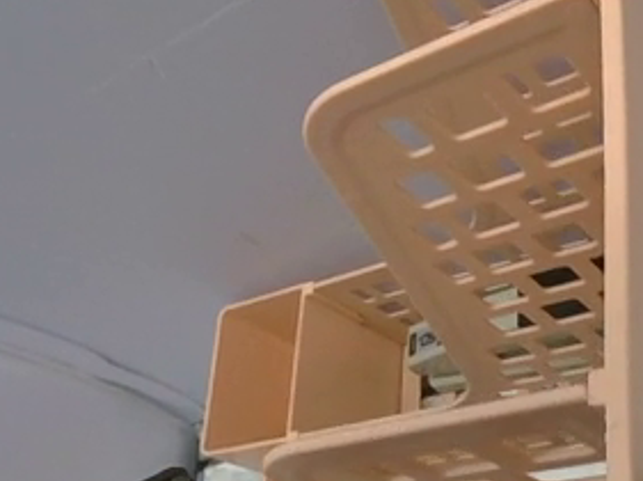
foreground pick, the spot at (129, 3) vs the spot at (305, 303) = spot at (129, 3)
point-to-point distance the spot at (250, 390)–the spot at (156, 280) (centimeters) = 8
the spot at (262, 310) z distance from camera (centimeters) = 51
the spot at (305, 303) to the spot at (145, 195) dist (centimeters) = 10
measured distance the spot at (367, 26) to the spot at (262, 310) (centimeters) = 21
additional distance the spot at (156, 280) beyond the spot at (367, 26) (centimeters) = 16
